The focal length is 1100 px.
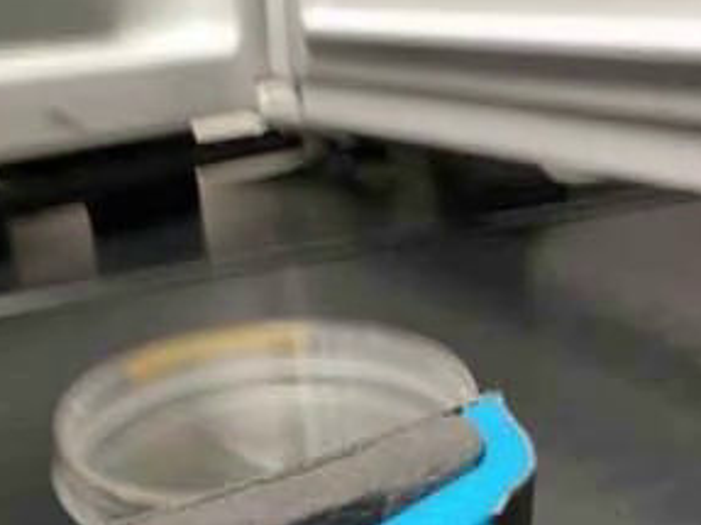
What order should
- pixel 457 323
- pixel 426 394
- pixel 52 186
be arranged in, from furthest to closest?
1. pixel 52 186
2. pixel 457 323
3. pixel 426 394

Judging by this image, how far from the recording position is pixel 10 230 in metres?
0.520

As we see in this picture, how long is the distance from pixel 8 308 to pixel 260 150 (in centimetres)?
21.5

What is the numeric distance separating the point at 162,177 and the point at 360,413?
11.57 inches

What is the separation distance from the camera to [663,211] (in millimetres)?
479

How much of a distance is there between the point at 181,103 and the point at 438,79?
0.480 ft

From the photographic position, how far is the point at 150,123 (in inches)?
20.53

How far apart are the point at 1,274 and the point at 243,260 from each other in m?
0.098

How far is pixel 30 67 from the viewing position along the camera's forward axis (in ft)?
1.543

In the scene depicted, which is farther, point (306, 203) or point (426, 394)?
point (306, 203)

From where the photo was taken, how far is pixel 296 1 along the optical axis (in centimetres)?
52.6

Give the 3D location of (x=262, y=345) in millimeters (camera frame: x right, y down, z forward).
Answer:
(-23, 22, 286)

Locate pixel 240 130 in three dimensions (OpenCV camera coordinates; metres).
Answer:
(-0.058, -0.069, 0.580)

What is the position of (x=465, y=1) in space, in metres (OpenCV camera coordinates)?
(0.044, -0.101, 0.428)

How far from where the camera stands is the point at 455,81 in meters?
0.436

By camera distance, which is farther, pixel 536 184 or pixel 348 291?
pixel 536 184

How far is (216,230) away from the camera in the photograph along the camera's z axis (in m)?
0.498

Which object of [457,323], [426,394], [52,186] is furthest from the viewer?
[52,186]

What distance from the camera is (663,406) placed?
27.7 cm

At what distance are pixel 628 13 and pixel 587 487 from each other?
17.7 cm

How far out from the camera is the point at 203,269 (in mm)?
434

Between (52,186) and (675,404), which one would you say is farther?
(52,186)

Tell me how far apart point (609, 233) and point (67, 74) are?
0.242m
